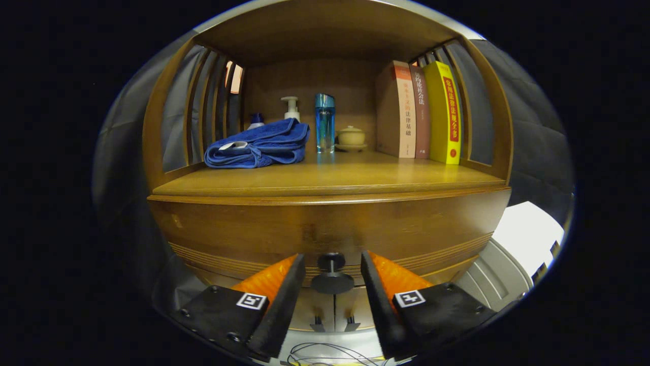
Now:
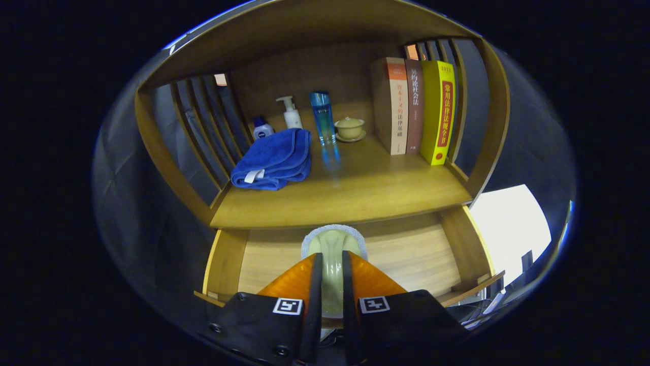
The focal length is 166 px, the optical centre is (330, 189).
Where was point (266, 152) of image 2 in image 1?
[256, 130]
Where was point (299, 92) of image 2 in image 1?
[305, 96]
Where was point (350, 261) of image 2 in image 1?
on the gripper
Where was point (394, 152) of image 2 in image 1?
[402, 155]
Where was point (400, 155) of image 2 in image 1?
[410, 159]
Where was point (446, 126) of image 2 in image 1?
[455, 118]
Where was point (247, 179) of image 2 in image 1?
[223, 146]
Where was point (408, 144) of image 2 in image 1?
[417, 146]
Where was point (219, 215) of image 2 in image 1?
[171, 183]
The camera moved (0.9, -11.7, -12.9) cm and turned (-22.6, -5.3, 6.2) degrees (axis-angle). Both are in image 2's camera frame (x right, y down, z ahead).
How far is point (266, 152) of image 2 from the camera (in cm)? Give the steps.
Match in image 1: (256, 130)
Lens distortion: too large to triangulate
Depth by eye: about 34.7 cm
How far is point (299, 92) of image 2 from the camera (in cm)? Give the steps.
Match in image 1: (305, 96)
Lens distortion: too large to triangulate
Depth by eye: about 40.8 cm
